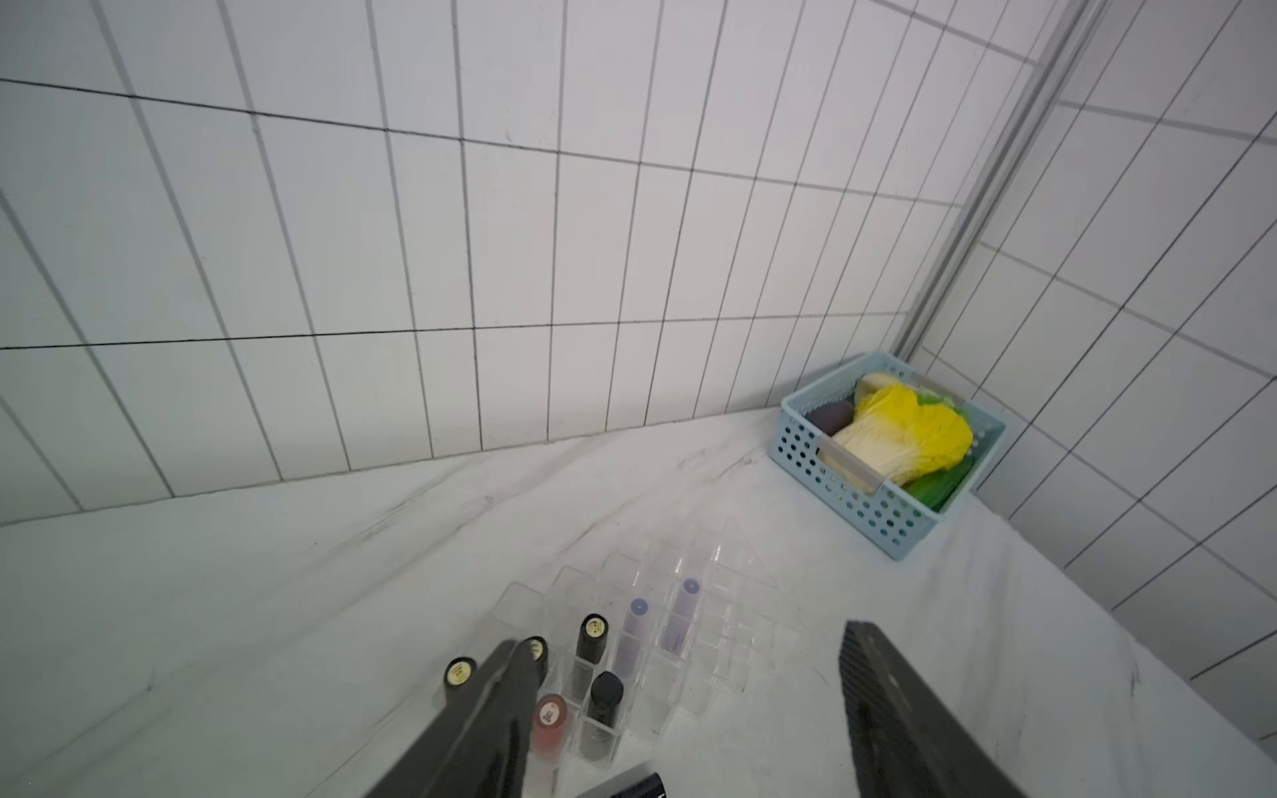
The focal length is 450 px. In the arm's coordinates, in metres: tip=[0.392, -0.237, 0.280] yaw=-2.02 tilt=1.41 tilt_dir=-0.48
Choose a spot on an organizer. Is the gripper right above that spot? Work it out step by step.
Organizer: at (689, 655)
Going straight down, the gripper lands: below the image
Offset right in the image ~ 0.076 m
Offset up in the image ~ 0.134 m
Image right, in the arm's axes = (cos(yaw), sin(yaw)) = (cos(-2.02), sin(-2.02)) = (-0.434, -0.901)
Image up, in the arm's axes = (-sin(yaw), cos(yaw)) = (0.901, -0.434)
Move = offset right * image right + offset up * image up = 0.076 * (-0.434, -0.901) + 0.134 * (0.901, -0.434) = (0.088, -0.127) m
New position = tip + move = (0.392, -0.237) + (0.088, -0.127) = (0.480, -0.364) m
Distance to move = sqrt(0.088**2 + (-0.127)**2) = 0.155 m
Lined up (within 0.02 m)? 0.155 >= 0.02, so no
